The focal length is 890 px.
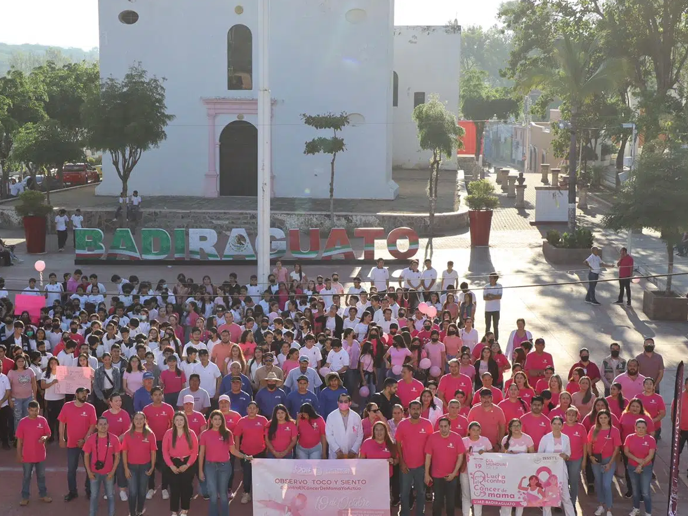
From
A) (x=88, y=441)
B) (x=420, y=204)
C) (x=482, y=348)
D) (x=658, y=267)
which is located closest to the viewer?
(x=88, y=441)

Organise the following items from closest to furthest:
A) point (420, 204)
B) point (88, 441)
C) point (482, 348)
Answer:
point (88, 441) < point (482, 348) < point (420, 204)

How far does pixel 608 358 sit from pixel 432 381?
3280 millimetres

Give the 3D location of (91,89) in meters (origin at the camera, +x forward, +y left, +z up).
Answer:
(34.70, 9.97, 6.62)

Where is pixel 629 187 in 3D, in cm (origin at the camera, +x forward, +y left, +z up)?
(2240, -705, 175)

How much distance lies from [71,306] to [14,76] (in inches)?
1174

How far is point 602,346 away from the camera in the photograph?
1841 cm

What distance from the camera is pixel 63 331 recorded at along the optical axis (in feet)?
48.2

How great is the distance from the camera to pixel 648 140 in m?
33.2

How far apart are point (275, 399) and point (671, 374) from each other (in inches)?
339

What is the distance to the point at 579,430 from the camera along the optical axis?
1052cm

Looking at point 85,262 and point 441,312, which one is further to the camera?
point 85,262

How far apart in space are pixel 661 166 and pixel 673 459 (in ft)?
47.1

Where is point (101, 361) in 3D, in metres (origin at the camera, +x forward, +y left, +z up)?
(12.67, 3.47, -1.48)

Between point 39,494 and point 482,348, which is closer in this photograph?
point 39,494

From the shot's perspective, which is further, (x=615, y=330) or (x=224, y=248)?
(x=224, y=248)

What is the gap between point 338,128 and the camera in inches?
1302

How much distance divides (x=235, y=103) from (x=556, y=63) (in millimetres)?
13522

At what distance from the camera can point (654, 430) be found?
11.3 m

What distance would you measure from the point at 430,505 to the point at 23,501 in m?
4.94

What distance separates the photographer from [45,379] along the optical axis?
12.4 metres

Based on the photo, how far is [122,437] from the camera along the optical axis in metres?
10.2

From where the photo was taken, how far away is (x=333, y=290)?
59.4 ft
